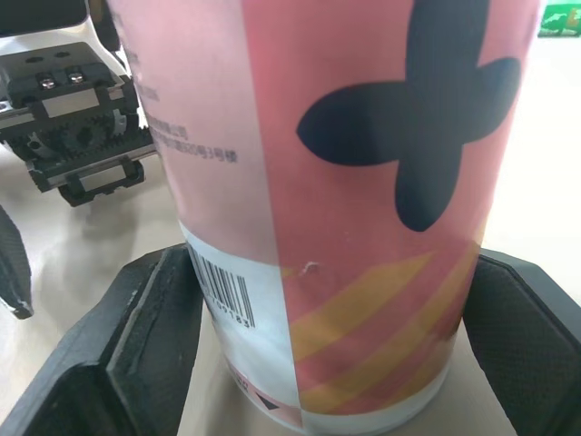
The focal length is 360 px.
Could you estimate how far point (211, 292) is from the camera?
6.9 centimetres

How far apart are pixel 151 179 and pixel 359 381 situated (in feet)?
0.52

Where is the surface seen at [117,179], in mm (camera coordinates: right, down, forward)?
(-79, -18, 161)

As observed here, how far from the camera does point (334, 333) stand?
0.199 feet

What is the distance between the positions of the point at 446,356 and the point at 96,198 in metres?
0.17

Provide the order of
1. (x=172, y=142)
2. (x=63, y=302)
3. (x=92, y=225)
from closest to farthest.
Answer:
(x=172, y=142) → (x=63, y=302) → (x=92, y=225)

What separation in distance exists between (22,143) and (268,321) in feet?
0.44

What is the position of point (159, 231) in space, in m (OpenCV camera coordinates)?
(-0.056, 0.005, 0.152)

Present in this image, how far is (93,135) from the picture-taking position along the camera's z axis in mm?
149

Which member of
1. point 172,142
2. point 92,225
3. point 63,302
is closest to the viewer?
point 172,142

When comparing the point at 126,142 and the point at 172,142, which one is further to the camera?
the point at 126,142

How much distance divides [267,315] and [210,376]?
0.05 m

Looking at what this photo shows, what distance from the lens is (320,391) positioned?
70 millimetres

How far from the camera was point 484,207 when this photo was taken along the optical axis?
0.198 feet

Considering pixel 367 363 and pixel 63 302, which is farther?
pixel 63 302

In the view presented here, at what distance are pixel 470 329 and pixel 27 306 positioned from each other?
0.402ft

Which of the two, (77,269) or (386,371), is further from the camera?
(77,269)

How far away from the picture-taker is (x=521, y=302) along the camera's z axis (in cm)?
6.6

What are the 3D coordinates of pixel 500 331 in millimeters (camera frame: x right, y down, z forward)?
(43, 23, 73)

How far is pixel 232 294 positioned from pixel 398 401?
0.04m

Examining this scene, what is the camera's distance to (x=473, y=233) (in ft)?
0.20

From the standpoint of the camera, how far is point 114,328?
0.189ft

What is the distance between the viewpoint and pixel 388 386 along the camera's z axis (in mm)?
71
